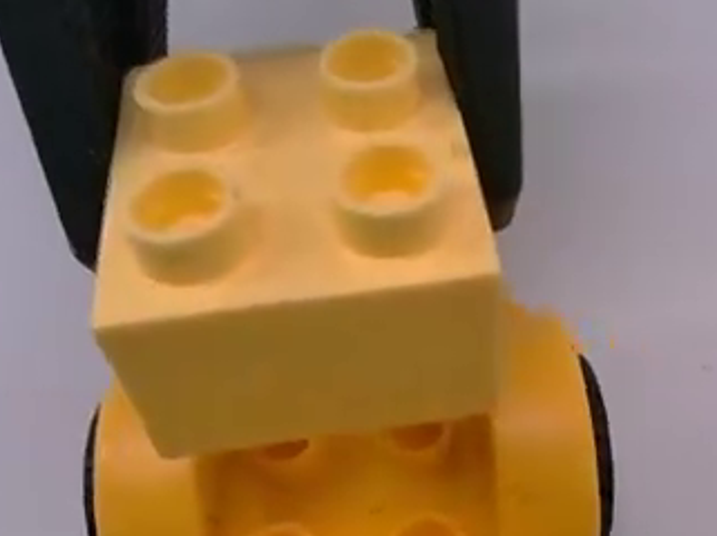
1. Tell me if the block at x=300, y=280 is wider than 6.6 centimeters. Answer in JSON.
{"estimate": false}
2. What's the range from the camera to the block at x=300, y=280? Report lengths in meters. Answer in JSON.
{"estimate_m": 0.074}
